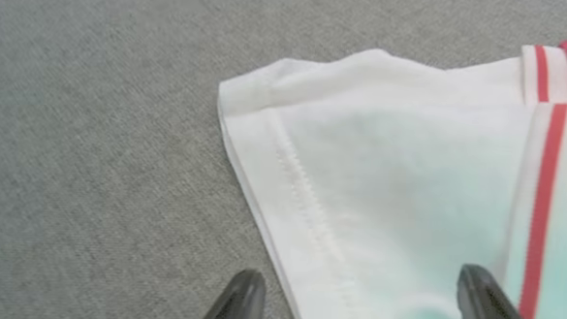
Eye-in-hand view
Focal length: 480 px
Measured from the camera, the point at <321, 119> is 0.16 m away.
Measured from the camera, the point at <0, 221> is 0.17 m away.
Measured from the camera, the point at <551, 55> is 0.18 m away.
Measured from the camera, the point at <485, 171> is 0.13 m away.
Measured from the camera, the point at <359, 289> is 0.13 m away.
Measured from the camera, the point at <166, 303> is 0.14 m away.
